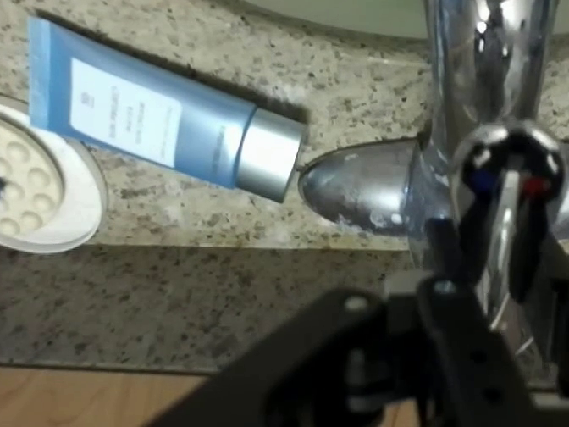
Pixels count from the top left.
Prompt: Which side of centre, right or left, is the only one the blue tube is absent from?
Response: right

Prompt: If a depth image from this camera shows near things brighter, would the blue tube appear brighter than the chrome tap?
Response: no

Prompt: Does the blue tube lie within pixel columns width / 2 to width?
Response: no

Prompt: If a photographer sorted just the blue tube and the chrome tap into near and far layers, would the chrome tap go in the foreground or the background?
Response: the foreground

